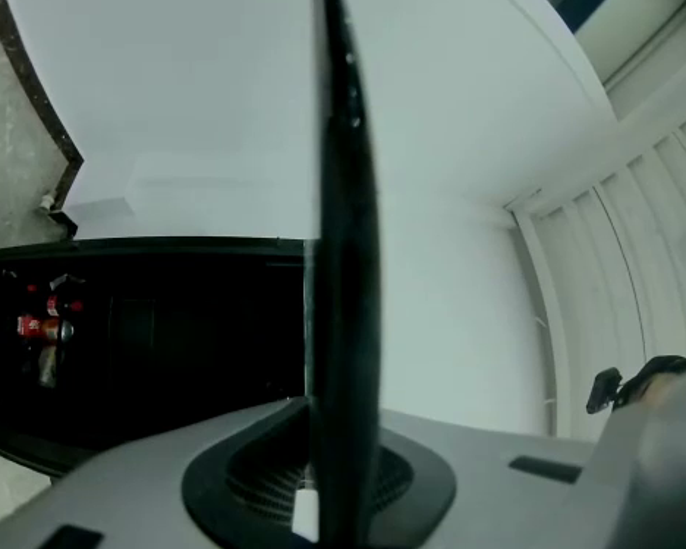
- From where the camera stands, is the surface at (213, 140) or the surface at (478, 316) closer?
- the surface at (213, 140)
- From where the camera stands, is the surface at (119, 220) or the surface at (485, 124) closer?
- the surface at (119, 220)
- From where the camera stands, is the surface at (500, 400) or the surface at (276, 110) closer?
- the surface at (276, 110)
